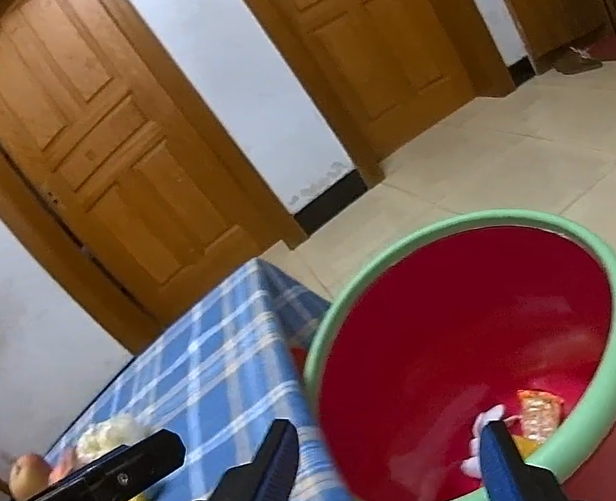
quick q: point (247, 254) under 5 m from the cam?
Yep

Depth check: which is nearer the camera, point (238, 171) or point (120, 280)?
Point (238, 171)

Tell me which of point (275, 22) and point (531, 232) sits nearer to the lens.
Point (531, 232)

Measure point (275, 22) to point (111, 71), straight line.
Approximately 0.75 m

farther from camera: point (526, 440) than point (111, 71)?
Nope

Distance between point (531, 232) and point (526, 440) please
Approximately 0.22 m

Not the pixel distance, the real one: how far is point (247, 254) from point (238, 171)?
Approximately 0.49 m

